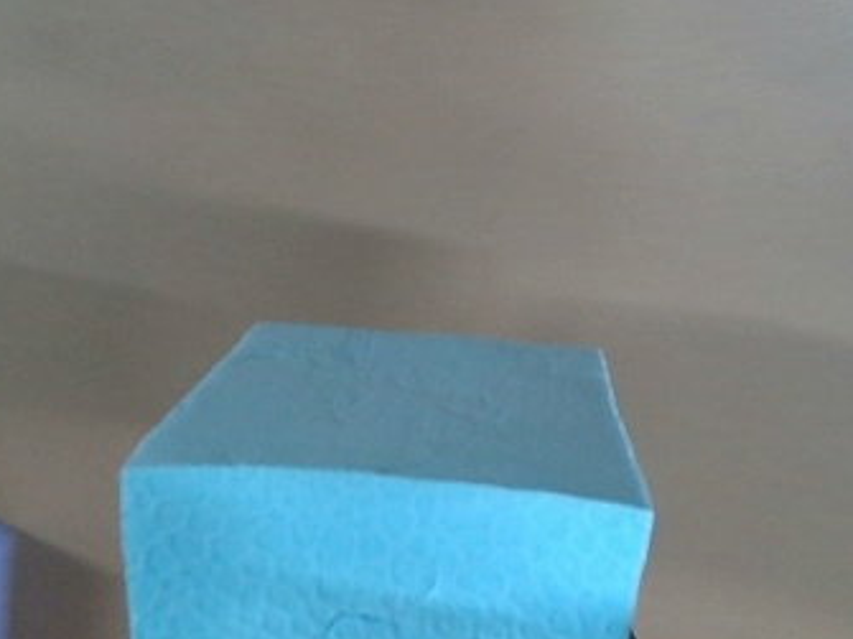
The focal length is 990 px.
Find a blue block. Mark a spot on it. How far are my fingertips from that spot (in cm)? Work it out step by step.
Where the fingertips would meet: pixel (397, 602), depth ≈ 16.4 cm
Blue block: pixel (385, 530), depth ≈ 10.6 cm
Ahead = object depth - fingertip depth = 10.6 - 16.4 = -5.8 cm
Right of the fingertips ≈ 0.3 cm
Down from the fingertips ≈ -2.9 cm
Straight-line distance = √(ahead² + right² + down²) = √((-5.8)² + 0.3² + (-2.9)²) = 6.5 cm
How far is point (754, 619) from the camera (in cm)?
25.9
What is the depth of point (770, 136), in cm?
22.7
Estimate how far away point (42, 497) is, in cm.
26.8
